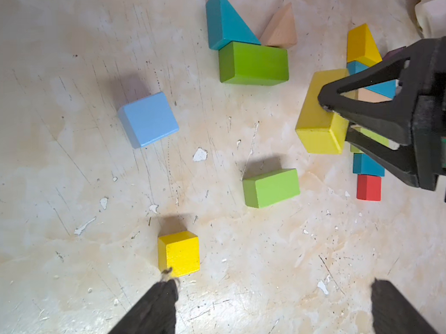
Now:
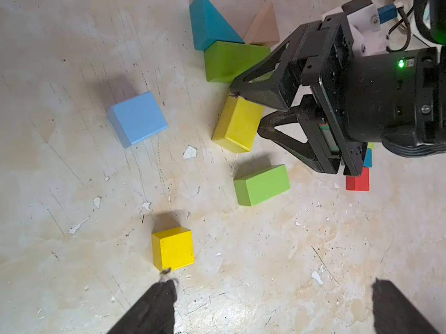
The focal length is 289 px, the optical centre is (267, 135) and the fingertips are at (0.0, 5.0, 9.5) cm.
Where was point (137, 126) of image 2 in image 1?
[147, 127]
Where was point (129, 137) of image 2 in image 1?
[139, 138]
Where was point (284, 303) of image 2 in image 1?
[288, 312]
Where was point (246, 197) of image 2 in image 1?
[254, 199]
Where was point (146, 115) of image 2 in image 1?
[157, 116]
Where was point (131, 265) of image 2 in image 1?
[136, 268]
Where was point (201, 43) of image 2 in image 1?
[216, 43]
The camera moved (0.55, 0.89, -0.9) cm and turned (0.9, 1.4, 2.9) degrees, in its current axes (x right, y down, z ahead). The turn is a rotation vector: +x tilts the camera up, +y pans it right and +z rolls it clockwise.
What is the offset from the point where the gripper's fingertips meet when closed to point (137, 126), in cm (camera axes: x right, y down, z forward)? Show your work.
Same point in image 1: (147, 127)
Lens distortion: small
With the camera's turn undone = (147, 127) rotated by (-0.9, -1.4, -2.9) degrees = (139, 138)
Disparity in y = 138 - 126 = 12 px
Pixels from centre = 138 - 135 = 3 px
Depth = (focal length * move down - pixels from centre * move ahead) / disparity = (289 * 0.89 - 3 * (-0.9)) / 12 = (257.21 - (-2.7)) / 12 = 259.91 / 12 = 21.7 cm
Right of the camera = (x - centre x) * depth / focal length = (137 - 267) * 21.7 / 289 = -9.8 cm
Down from the camera = (y - centre y) * depth / focal length = (126 - 135) * 21.7 / 289 = -0.7 cm
From the fingertips = (right, down, depth) - fingertips = (-9.8, -0.7, 21.7) - (0.0, 5.0, 9.5) = (-9.8, -5.7, 12.2) cm
Would closing now pinch that exact spot? no
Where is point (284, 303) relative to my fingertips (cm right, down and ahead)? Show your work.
Same point in image 1: (288, 312)
Lens distortion: small
With the camera's turn undone = (288, 312) rotated by (-0.9, -1.4, -2.9) degrees = (290, 317)
Disparity in y = 317 - 303 = 14 px
Pixels from centre = 317 - 135 = 182 px
Depth = (focal length * move down - pixels from centre * move ahead) / disparity = (289 * 0.89 - 182 * (-0.9)) / 14 = (257.21 - (-163.8)) / 14 = 421.01 / 14 = 30.1 cm
Right of the camera: about 1.7 cm
Down from the camera: about 16.4 cm
From the fingertips = (right, down, depth) - fingertips = (1.7, 16.4, 30.1) - (0.0, 5.0, 9.5) = (1.7, 11.4, 20.6) cm
Would closing now pinch that exact spot? no
